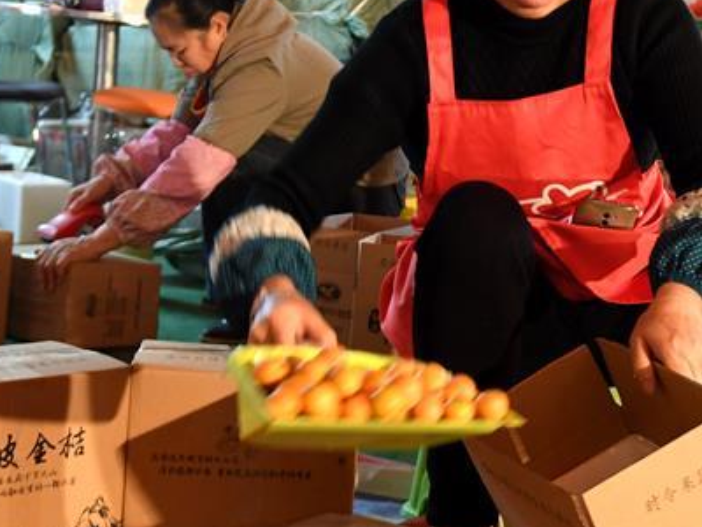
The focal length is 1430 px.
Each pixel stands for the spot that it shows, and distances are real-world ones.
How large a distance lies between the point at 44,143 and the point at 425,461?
3.64 meters

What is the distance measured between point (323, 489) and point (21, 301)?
4.80 ft

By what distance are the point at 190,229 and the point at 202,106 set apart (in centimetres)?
144

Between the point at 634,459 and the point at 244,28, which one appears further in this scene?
the point at 244,28

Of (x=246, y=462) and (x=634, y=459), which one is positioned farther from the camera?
(x=246, y=462)

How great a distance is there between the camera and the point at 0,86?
5831 millimetres

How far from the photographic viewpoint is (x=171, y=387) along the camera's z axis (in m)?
2.01

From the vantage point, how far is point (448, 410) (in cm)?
129

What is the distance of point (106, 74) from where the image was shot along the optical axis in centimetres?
543

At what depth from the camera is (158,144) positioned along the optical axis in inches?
132

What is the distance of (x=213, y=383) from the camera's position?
201 cm

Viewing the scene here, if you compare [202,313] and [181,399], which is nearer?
[181,399]

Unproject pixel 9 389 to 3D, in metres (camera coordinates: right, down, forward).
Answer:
(-0.45, 0.17, 1.90)

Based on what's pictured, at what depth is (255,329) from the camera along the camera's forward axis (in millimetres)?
1453

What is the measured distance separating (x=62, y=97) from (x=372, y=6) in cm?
137

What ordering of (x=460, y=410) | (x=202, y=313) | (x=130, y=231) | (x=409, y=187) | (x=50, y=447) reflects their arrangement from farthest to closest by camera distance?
(x=409, y=187), (x=202, y=313), (x=130, y=231), (x=50, y=447), (x=460, y=410)

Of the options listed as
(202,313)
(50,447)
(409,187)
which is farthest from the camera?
(409,187)

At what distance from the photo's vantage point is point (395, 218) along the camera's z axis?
322 centimetres

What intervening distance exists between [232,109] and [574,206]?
1.49m

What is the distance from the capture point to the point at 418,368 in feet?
4.42

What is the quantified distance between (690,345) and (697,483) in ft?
0.53

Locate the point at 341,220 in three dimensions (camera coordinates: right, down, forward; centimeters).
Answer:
(-2, -9, 315)

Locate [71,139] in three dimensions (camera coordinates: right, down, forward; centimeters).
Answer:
(-101, -45, 523)
